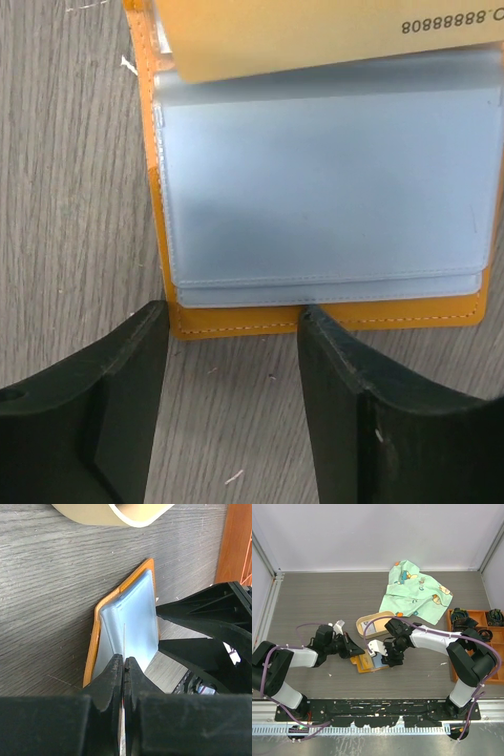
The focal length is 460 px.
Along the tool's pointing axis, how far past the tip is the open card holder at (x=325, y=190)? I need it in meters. Approximately 0.012 m
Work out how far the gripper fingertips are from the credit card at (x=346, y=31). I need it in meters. Approximately 0.088 m
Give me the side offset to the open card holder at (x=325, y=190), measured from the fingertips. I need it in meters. 0.027 m to the right
